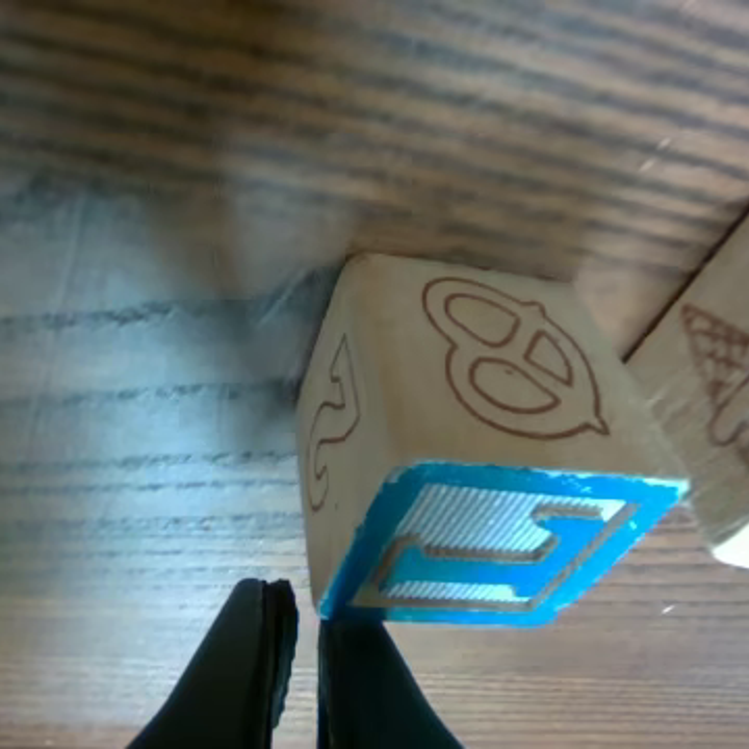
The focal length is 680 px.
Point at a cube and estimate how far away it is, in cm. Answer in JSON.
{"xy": [494, 475], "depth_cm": 6.1}
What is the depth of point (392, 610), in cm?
7.9
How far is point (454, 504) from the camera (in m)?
0.065
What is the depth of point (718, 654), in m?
0.172
